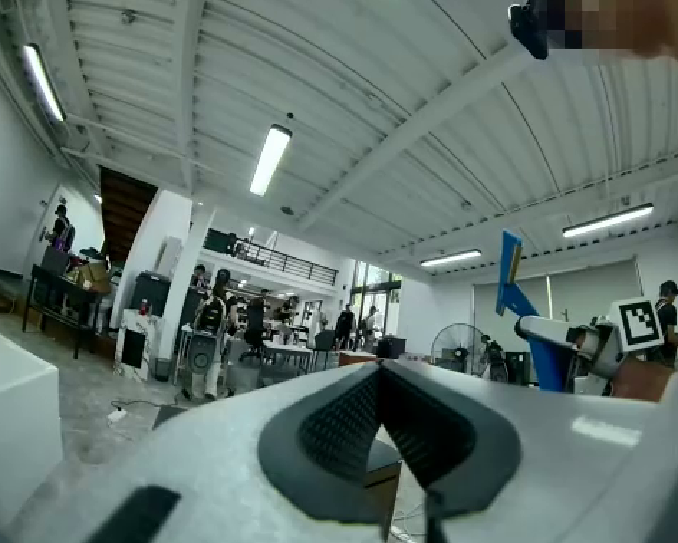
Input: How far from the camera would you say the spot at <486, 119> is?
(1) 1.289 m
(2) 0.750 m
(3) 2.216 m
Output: (1) 1.289 m
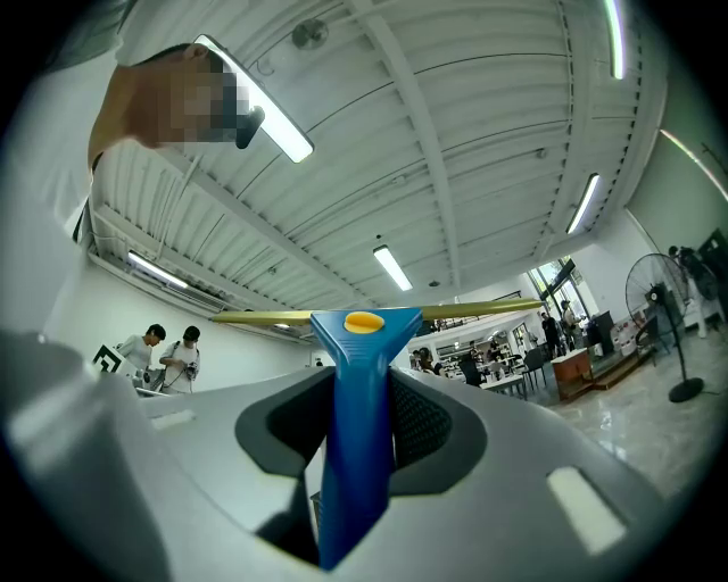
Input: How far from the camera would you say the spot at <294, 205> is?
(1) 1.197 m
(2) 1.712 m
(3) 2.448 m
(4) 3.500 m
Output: (2) 1.712 m
